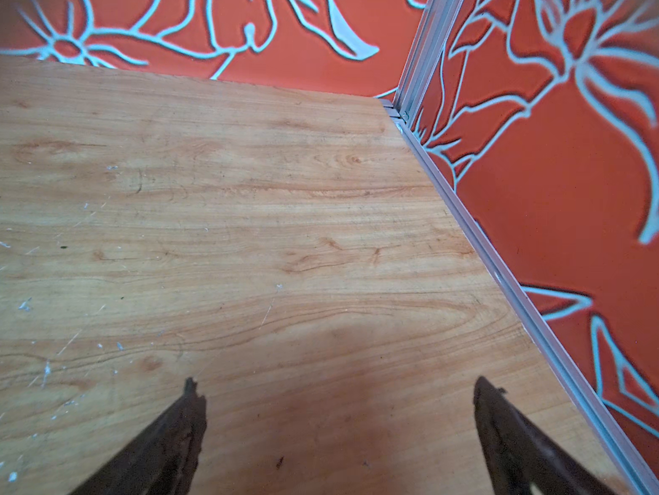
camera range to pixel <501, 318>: 0.226 meters
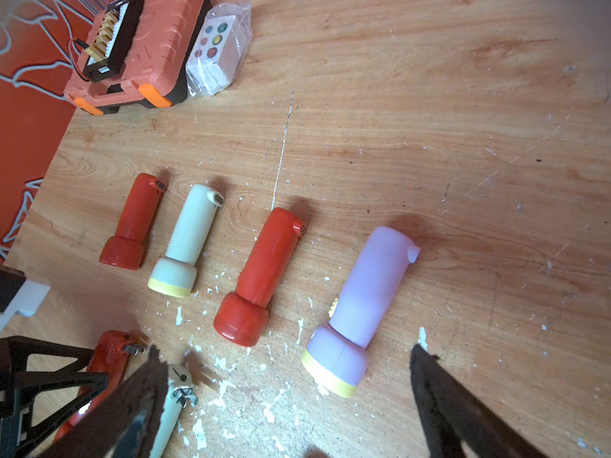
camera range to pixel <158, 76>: 0.352 meters
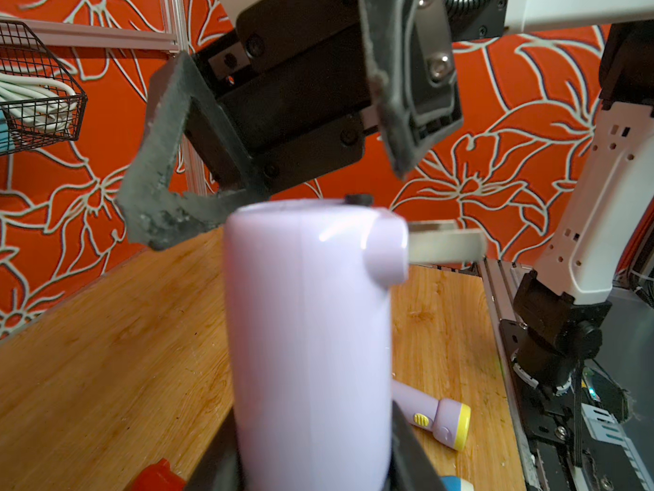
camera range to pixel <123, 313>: 0.530 meters
